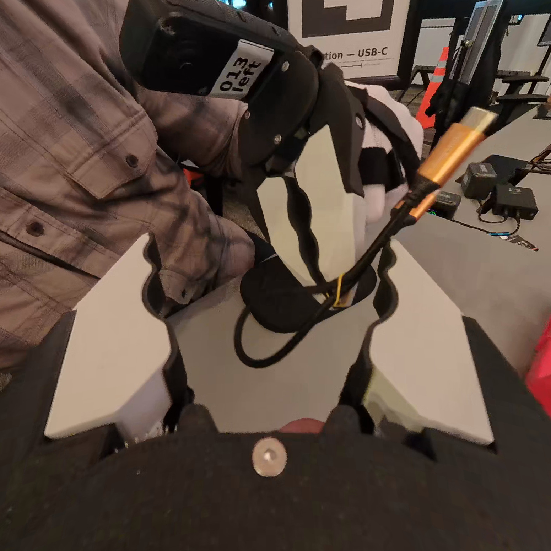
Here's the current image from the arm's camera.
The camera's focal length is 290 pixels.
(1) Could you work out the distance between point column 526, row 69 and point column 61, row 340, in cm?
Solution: ~542.4 centimetres.
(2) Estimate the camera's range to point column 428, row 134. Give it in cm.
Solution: ~299.2 centimetres.
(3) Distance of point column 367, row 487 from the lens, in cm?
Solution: ~4.9 centimetres.
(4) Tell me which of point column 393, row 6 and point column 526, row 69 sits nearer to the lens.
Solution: Point column 393, row 6.
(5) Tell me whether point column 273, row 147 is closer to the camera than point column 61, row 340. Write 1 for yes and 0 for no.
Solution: 0
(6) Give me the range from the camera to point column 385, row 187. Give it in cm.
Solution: ~16.1 centimetres.
